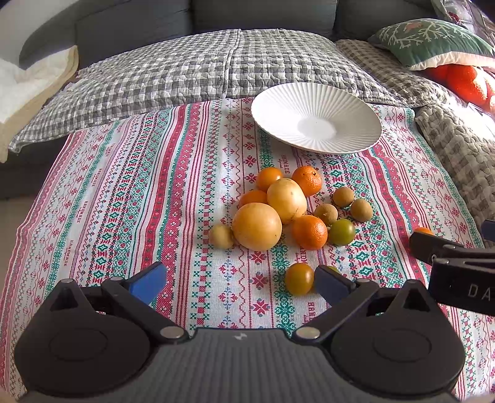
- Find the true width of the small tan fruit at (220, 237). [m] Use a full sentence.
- A gripper closing on the small tan fruit at (220, 237) needs an opening of about 0.025 m.
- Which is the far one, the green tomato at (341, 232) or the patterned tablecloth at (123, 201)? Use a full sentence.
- In terms of distance to the camera, between the green tomato at (341, 232) and the patterned tablecloth at (123, 201) the larger belongs to the patterned tablecloth.
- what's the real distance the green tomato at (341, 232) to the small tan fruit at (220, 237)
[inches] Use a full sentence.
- The distance from the green tomato at (341, 232) to the small tan fruit at (220, 237) is 4.9 in.
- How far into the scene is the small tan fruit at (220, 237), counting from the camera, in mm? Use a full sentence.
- The range from the camera to the small tan fruit at (220, 237) is 230 mm.
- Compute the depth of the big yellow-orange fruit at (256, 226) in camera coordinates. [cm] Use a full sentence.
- The estimated depth of the big yellow-orange fruit at (256, 226) from the camera is 21.7 cm.
